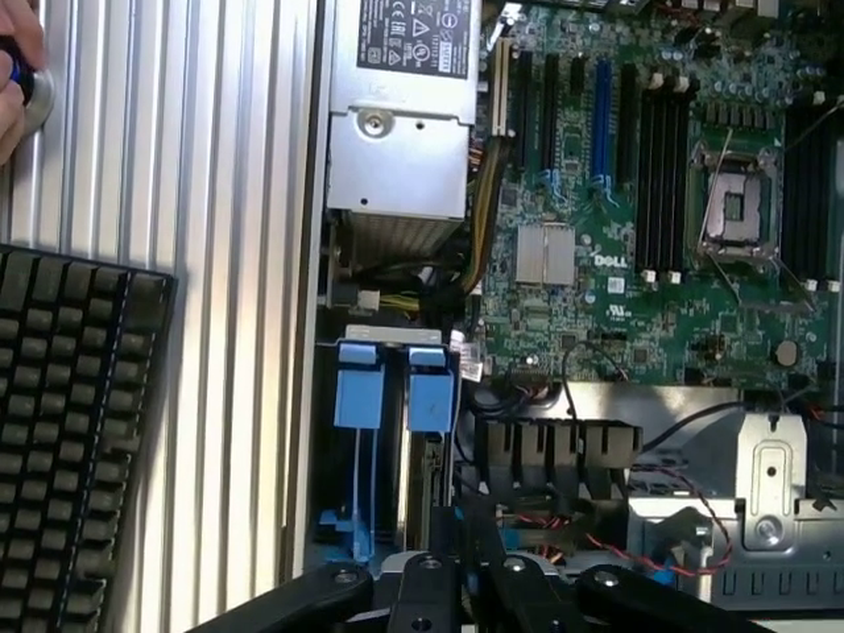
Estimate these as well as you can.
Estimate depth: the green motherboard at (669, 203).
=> About 39.2 cm.
